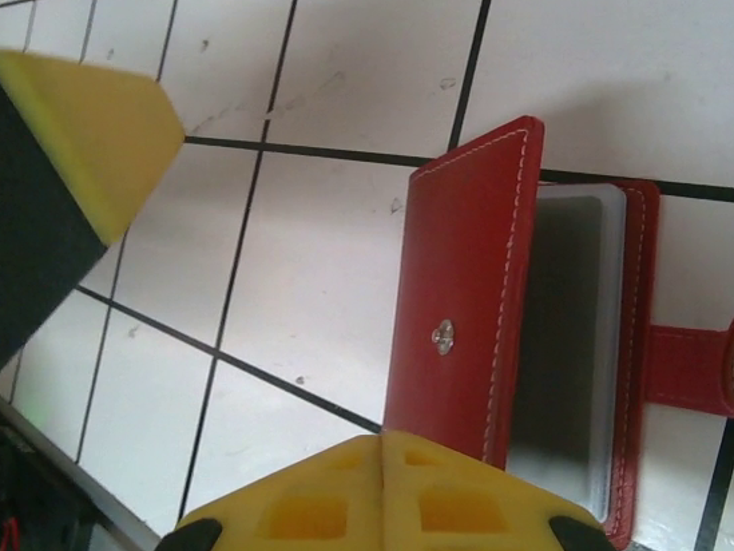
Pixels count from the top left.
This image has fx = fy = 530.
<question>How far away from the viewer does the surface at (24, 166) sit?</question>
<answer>approximately 84 mm</answer>
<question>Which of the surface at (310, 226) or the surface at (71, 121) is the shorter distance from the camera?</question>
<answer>the surface at (71, 121)</answer>
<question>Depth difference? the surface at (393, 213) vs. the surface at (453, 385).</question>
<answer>approximately 69 mm</answer>
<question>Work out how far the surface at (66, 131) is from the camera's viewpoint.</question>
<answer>approximately 87 mm</answer>
